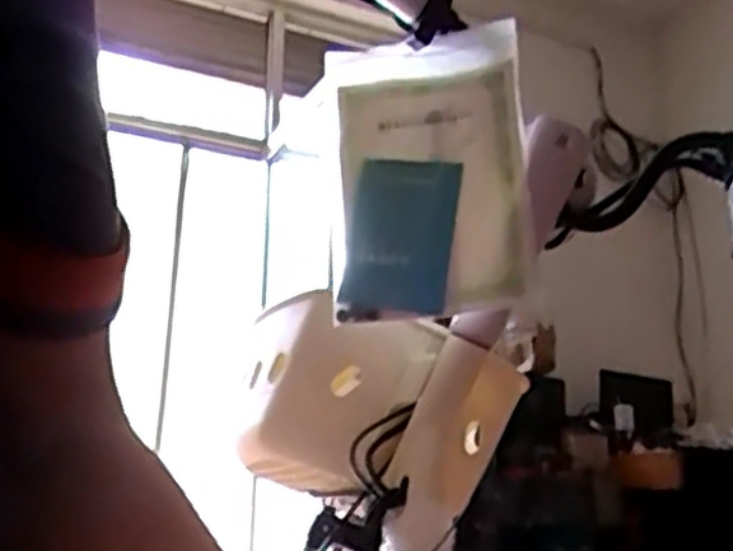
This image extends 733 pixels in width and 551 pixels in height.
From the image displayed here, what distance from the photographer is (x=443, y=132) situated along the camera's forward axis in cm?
102.6

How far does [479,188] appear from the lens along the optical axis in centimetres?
98.2

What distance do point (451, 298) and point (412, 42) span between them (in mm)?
313

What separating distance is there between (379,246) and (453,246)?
0.08 m

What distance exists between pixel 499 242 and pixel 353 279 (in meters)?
0.17

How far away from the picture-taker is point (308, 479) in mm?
1018

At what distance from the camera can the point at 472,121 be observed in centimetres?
100.4

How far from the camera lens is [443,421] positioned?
0.98 metres

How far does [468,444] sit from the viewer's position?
1078 mm

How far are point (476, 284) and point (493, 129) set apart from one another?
0.18m

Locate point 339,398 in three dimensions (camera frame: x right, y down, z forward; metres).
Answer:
(-0.031, 0.141, 1.023)

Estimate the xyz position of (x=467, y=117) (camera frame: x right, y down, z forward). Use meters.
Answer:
(0.114, -0.177, 1.009)

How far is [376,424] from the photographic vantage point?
1016 millimetres

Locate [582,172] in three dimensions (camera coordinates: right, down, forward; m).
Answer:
(0.237, -0.113, 0.982)

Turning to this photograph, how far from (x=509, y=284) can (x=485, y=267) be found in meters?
0.03

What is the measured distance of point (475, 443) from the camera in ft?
3.53

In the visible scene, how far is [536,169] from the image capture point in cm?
100.5

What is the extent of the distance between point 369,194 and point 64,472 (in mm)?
788
